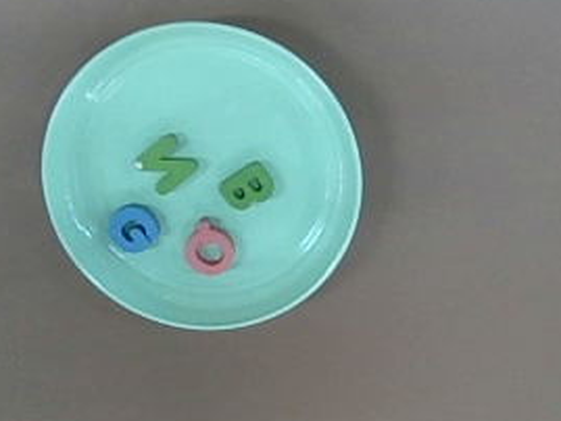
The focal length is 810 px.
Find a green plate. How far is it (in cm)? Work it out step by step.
Position in the image: (240, 103)
Edges: (42, 176), (361, 176)
Size in the image = 361 - 42 = 319 px
Physical size ≈ 19.7 cm
Depth = focal length × physical size / size in the image = 810 × 19.7 / 319 = 50.0 cm
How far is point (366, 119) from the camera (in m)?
0.507
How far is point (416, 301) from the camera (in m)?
0.544
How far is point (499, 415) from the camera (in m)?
0.568
